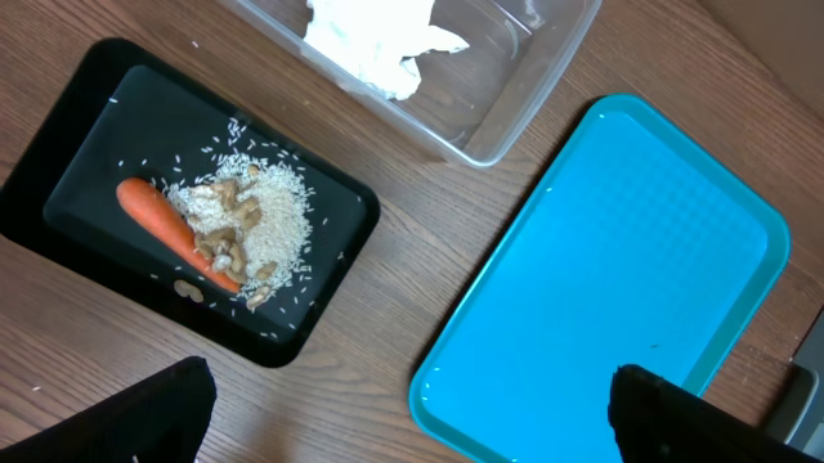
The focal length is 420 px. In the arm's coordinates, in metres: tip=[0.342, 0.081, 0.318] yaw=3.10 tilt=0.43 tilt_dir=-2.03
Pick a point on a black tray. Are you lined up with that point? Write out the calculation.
Black tray: at (161, 117)
Going straight down, the gripper lands at: (353, 246)
Gap right in the picture ≈ -0.171 m
Gap up in the picture ≈ 0.119 m
Picture right, in the arm's axes = (cos(yaw), sin(yaw)) = (cos(3.10), sin(3.10)) = (-0.999, 0.042)
Picture up, in the arm's axes = (-sin(yaw), cos(yaw)) = (-0.042, -0.999)
Move = gap right · picture right + gap up · picture up = -0.171 · (-0.999, 0.042) + 0.119 · (-0.042, -0.999) = (0.166, -0.126) m
Target = tip + move = (0.342, 0.081) + (0.166, -0.126) = (0.508, -0.045) m
Distance to move = √(0.166² + (-0.126)²) = 0.208 m
Lined up (within 0.02 m)? 0.208 ≥ 0.02, so no
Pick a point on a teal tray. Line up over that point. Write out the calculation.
Teal tray: at (634, 268)
Going straight down, the gripper lands at: (353, 246)
Gap right in the picture ≈ 0.310 m
Gap up in the picture ≈ -0.026 m
Picture right, in the arm's axes = (cos(yaw), sin(yaw)) = (cos(3.10), sin(3.10)) = (-0.999, 0.042)
Picture up, in the arm's axes = (-sin(yaw), cos(yaw)) = (-0.042, -0.999)
Move = gap right · picture right + gap up · picture up = 0.310 · (-0.999, 0.042) + (-0.026) · (-0.042, -0.999) = (-0.309, 0.039) m
Target = tip + move = (0.342, 0.081) + (-0.309, 0.039) = (0.033, 0.120) m
Distance to move = √((-0.309)² + 0.039²) = 0.311 m
Already lined up (within 0.02 m)? 0.311 ≥ 0.02, so no
